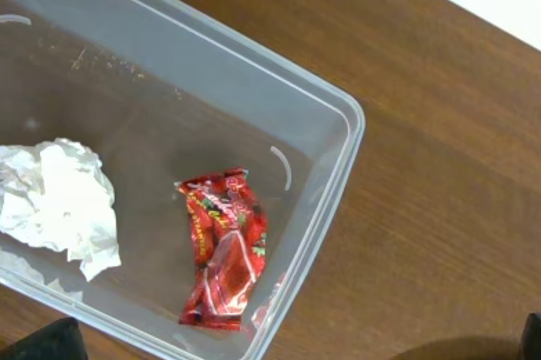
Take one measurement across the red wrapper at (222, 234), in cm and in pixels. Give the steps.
Actual size ≈ 10.9 cm
Opposite edges: (222, 173), (224, 329)
Size in pixels = √((224 − 222)² + (329 − 173)²) = 156 px
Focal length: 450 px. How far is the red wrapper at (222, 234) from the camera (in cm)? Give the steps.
Depth = focal length × actual size ÷ size in pixels = 450 × 10.9 ÷ 156 = 31.4 cm
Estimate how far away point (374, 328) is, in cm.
35.4
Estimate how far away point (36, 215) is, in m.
0.298
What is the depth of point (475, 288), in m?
0.380
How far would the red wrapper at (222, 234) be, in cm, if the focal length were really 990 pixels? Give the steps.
Depth = focal length × actual size ÷ size in pixels = 990 × 10.9 ÷ 156 = 69.2 cm
